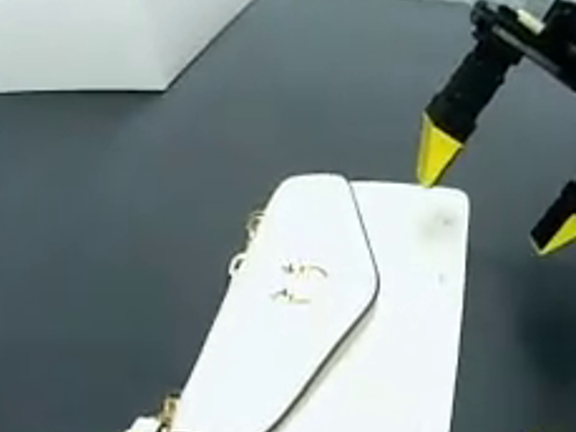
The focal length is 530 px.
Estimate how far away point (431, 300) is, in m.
0.291
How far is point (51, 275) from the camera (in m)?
0.384
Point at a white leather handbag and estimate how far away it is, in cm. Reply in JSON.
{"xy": [315, 395], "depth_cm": 25.1}
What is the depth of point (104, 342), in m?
0.341
